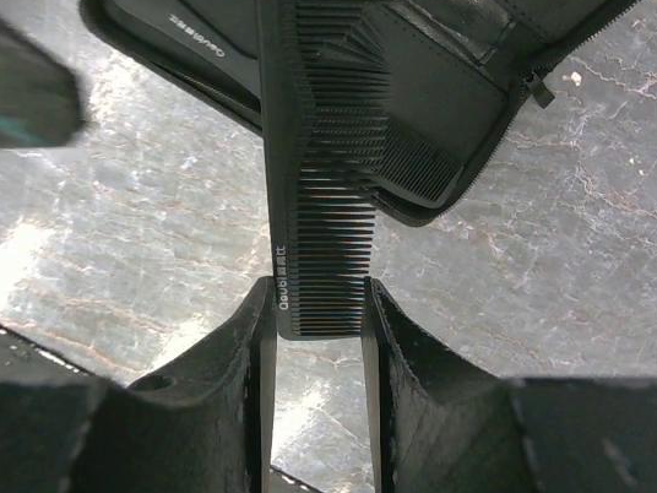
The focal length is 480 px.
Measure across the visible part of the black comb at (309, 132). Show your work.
Real size ≈ 2.7 cm
Endpoints: (264, 132), (385, 132)
Apparent size = 385 − 264 = 121 px
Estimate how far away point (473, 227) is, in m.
0.297
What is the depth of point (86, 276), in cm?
30.8
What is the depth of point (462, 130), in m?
0.259
